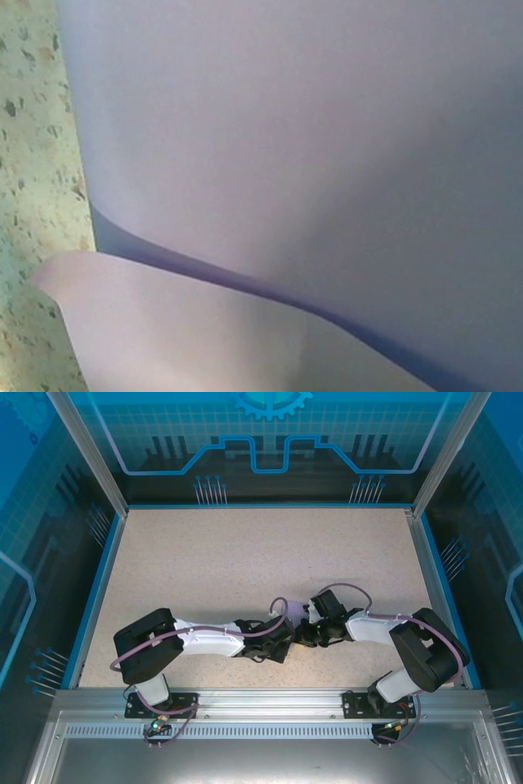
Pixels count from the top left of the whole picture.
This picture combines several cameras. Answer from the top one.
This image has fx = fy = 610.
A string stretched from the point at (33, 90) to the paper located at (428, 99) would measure 8.1 centimetres.
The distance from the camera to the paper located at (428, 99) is 6.1 centimetres.
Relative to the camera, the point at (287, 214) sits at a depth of 8.0 centimetres.
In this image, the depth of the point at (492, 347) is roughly 6.3 centimetres.
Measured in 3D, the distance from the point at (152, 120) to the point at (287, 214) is 2.8 centimetres.
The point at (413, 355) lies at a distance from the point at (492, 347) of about 1.1 centimetres.
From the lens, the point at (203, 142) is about 8.7 centimetres away.
